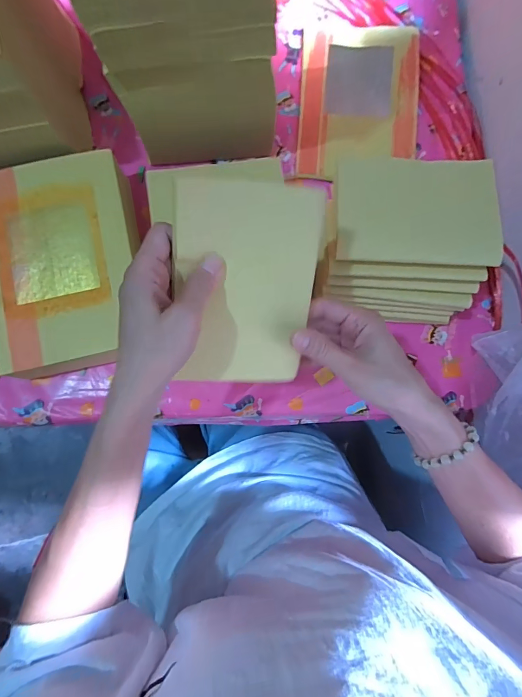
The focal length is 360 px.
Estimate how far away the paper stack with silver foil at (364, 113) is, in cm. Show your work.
Edges: (330, 28), (330, 182)
Real size: about 21.1 cm
Apparent size = 182 - 28 = 154 px
Depth = focal length * real size / apparent size = 360 * 21.1 / 154 = 49.3 cm
